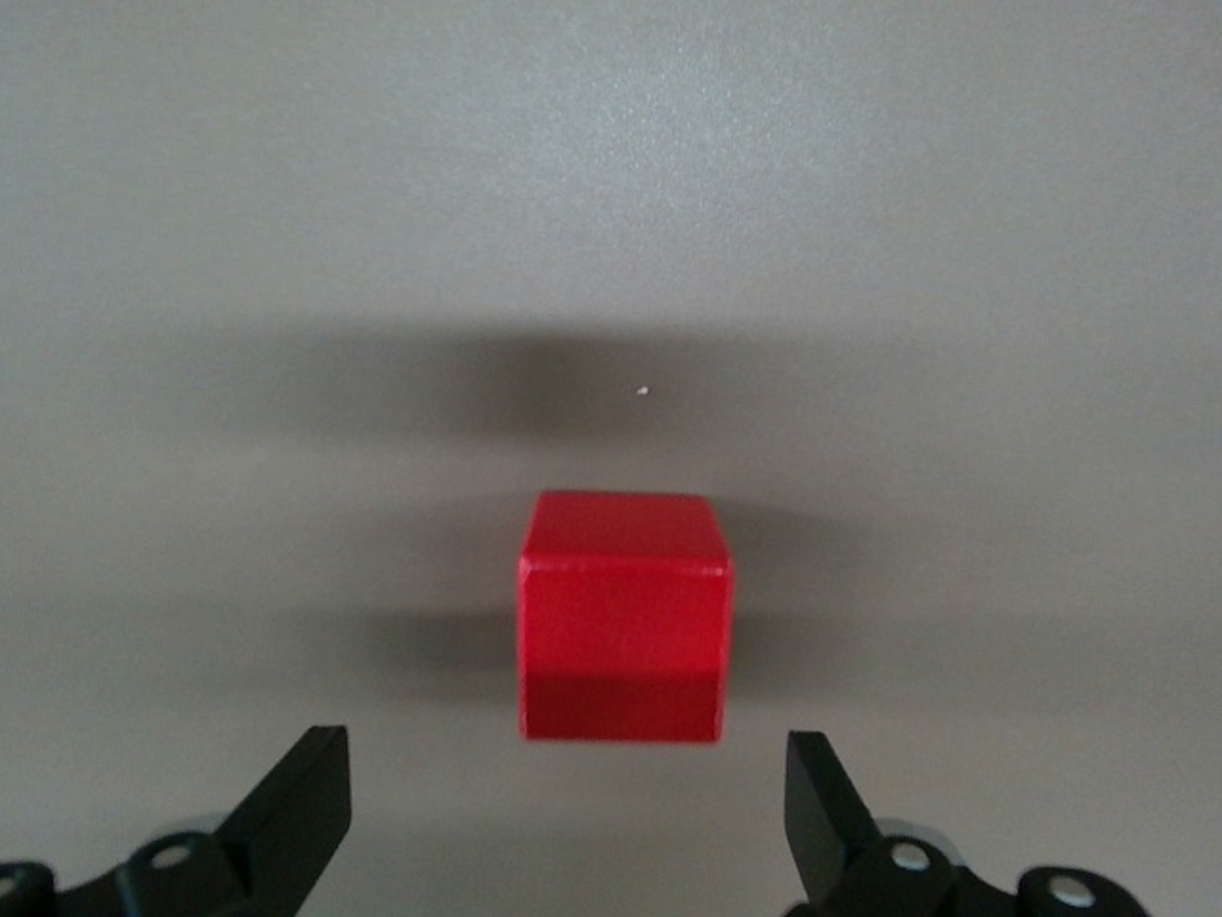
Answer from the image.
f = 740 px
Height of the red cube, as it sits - 2 inches.
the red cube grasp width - 2 inches.
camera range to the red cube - 7 inches.
